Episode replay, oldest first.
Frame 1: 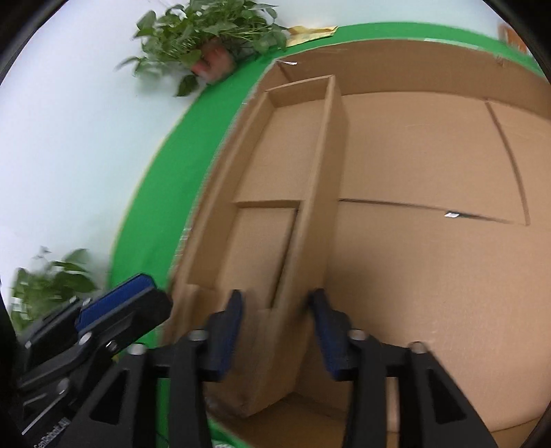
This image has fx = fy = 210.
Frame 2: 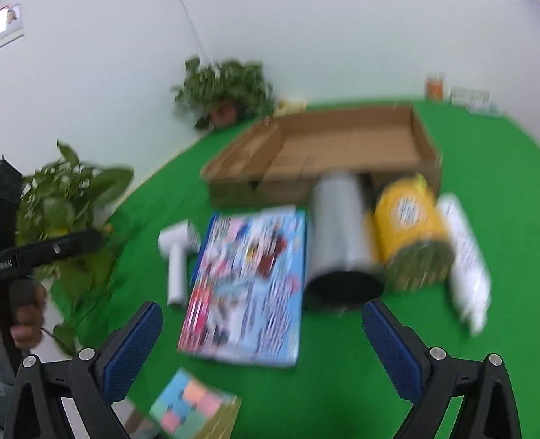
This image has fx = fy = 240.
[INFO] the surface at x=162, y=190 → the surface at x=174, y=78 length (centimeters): 73.7
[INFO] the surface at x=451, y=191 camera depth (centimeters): 29.0
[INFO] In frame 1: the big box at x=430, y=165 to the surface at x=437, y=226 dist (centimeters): 5.5
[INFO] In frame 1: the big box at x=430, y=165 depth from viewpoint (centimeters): 13.5
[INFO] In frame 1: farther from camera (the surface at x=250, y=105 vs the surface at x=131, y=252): surface at x=131, y=252
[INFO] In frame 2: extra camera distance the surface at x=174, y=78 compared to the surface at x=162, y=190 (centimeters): 35.0
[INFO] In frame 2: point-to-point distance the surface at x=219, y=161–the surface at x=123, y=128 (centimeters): 66.3
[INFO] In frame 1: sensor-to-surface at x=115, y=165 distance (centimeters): 46.0
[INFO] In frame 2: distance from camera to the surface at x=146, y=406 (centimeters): 17.6
